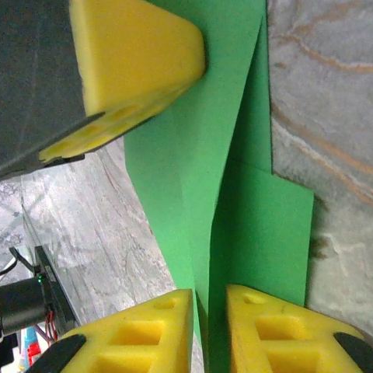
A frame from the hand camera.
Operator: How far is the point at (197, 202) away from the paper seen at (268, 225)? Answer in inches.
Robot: ~1.1 in.
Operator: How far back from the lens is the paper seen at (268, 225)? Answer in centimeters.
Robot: ~8.1 cm.
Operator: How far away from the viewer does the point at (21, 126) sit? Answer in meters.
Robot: ~0.086 m.
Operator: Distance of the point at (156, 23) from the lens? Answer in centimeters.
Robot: ~8.5 cm.
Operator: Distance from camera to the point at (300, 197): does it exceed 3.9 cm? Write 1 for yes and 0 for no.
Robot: 1
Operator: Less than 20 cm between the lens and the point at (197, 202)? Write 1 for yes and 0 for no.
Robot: 1
